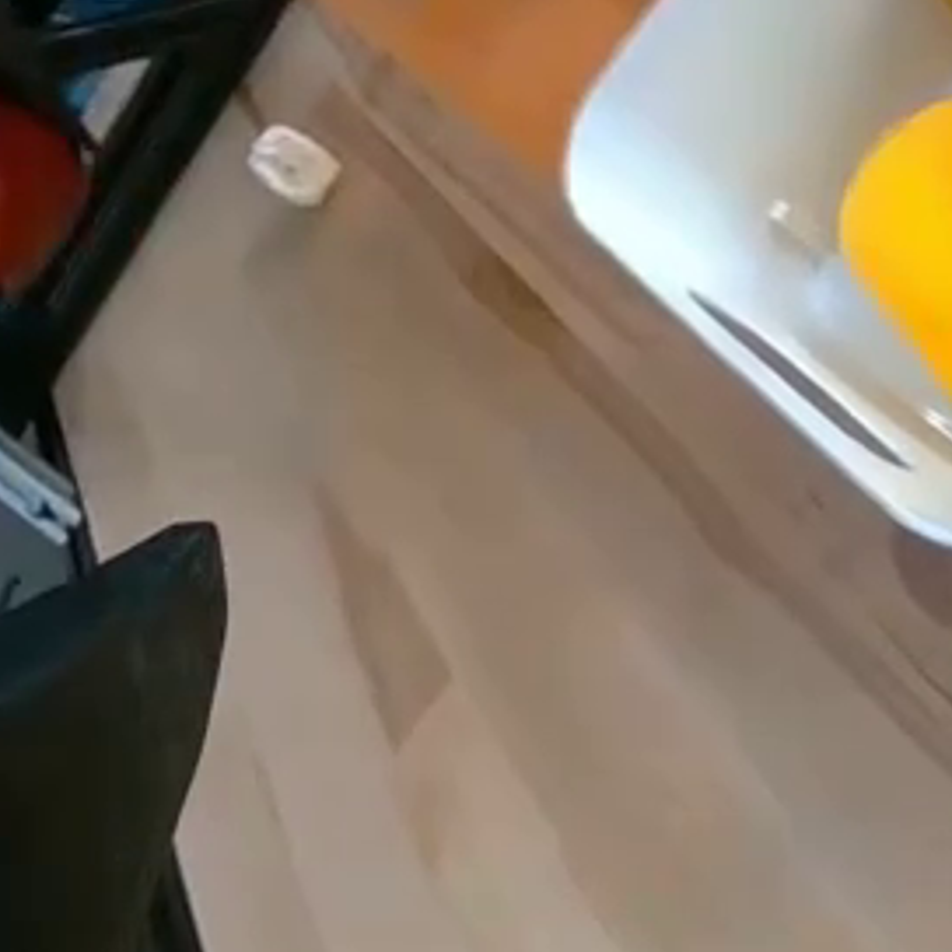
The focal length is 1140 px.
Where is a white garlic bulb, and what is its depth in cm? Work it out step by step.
Pixel: (299, 162)
Edge pixels: (249, 143), (330, 184)
Size in the image = √((330 - 249)² + (184 - 143)²) = 91 px
Actual size ≈ 3.6 cm
Distance = focal length × actual size / size in the image = 1140 × 3.6 / 91 = 45.1 cm
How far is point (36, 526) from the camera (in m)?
0.537
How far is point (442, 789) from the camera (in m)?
0.313
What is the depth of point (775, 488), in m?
0.270
